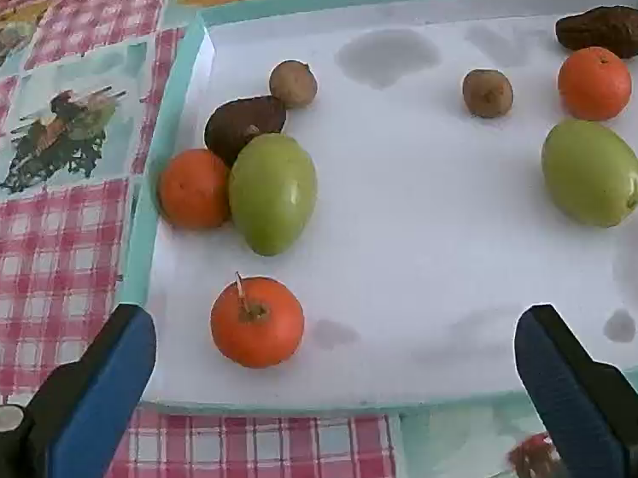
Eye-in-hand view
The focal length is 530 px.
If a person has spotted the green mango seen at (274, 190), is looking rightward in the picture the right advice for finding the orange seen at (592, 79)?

Yes

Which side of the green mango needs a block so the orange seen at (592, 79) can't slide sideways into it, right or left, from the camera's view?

Right

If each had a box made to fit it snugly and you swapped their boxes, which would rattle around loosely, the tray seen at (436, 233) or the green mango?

The green mango

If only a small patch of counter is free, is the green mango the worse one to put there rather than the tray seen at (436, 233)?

No

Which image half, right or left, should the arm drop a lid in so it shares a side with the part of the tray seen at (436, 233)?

Right

